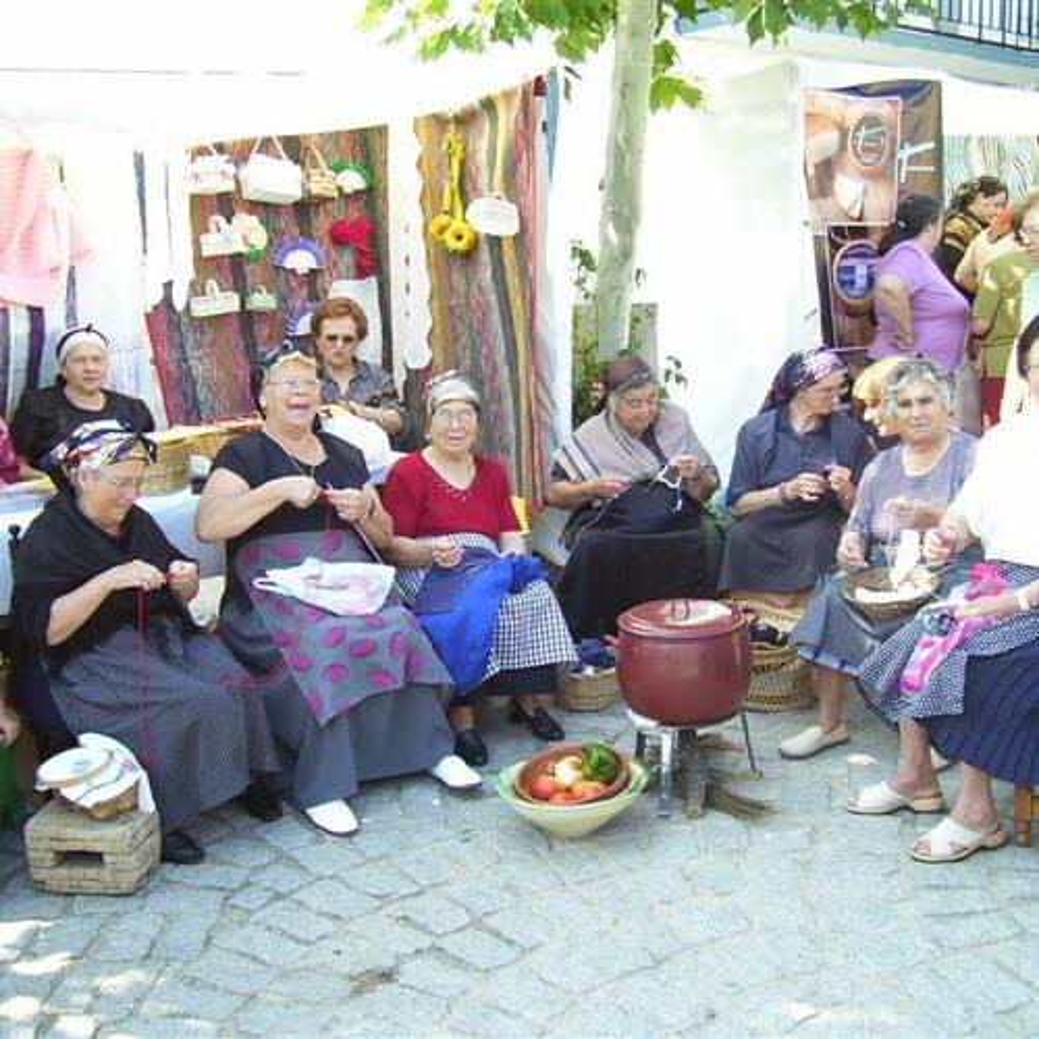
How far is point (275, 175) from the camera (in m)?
5.475
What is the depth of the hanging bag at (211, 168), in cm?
537.5
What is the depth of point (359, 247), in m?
5.805
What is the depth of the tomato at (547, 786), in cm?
364.0
